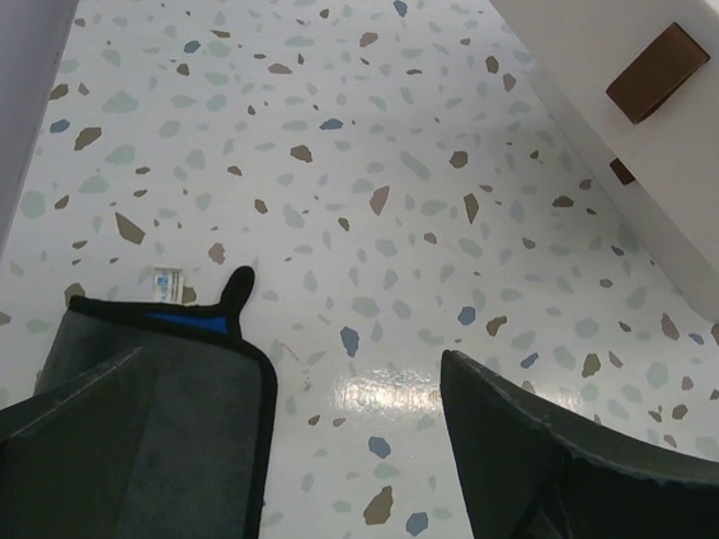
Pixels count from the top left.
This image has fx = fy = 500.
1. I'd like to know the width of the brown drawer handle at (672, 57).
About 2.0 cm
